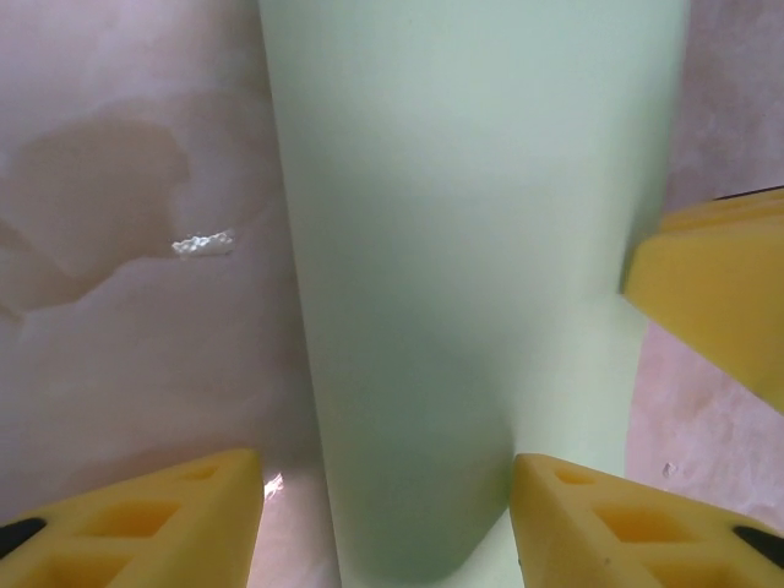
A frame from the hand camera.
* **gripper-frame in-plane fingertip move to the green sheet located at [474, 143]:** Right by 2 centimetres, then up by 6 centimetres.
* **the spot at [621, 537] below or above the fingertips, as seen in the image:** Below.
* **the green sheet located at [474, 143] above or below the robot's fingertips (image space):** Above.
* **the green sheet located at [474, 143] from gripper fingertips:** 6 centimetres.
